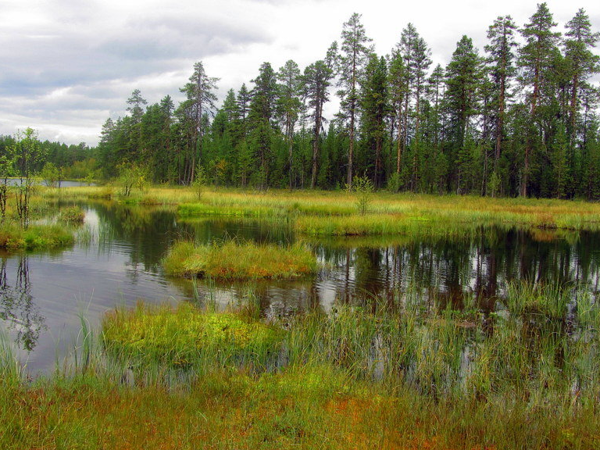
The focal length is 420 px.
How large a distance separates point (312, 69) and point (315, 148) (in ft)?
35.7

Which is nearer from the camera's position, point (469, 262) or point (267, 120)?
point (469, 262)

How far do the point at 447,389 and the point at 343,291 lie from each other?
232 inches

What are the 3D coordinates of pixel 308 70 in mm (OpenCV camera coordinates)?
(1074, -19148, 52665)

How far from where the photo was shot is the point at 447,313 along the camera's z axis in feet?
26.1

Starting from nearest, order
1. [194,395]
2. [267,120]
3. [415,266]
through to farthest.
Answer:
1. [194,395]
2. [415,266]
3. [267,120]

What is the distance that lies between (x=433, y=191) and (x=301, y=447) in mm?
50968

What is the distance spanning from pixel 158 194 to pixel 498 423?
42.4 metres

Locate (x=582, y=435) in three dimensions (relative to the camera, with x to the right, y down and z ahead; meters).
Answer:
(2.89, 2.15, 4.20)

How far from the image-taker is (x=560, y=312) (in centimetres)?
953

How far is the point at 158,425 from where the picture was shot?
4.12 metres

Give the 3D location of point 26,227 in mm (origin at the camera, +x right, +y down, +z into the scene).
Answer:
(-11157, 110, 17911)

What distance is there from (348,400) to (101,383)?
2.87 metres

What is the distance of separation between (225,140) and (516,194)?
133 ft

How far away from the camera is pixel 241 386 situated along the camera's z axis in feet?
17.4

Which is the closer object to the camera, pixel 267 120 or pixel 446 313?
pixel 446 313

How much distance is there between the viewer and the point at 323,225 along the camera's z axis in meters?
23.7

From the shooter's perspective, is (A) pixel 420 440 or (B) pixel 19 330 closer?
(A) pixel 420 440

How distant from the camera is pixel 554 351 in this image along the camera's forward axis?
675 centimetres

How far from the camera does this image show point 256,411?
4575 millimetres

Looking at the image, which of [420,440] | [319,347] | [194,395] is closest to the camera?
[420,440]

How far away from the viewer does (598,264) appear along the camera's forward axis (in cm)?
1647

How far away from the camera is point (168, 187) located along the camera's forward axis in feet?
193
